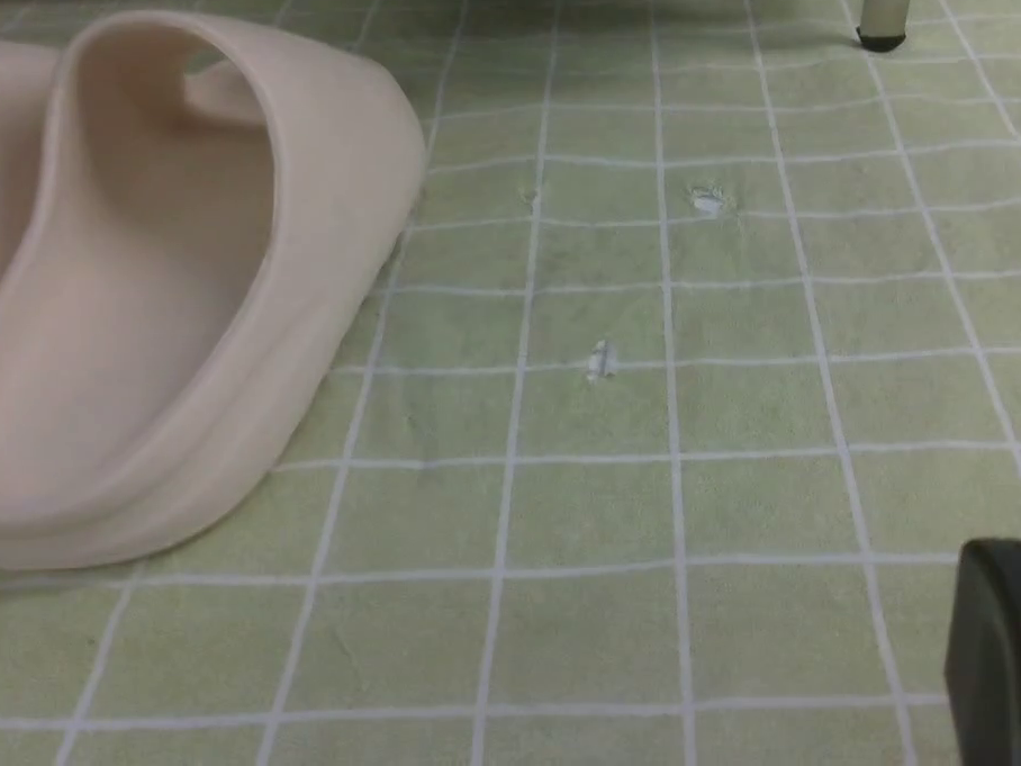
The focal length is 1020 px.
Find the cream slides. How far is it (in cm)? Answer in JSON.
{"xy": [327, 147], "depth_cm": 33.9}
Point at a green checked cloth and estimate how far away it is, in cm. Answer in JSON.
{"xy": [598, 632], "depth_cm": 26.0}
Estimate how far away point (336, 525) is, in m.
0.291
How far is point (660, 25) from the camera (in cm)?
50.7
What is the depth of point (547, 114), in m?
0.452
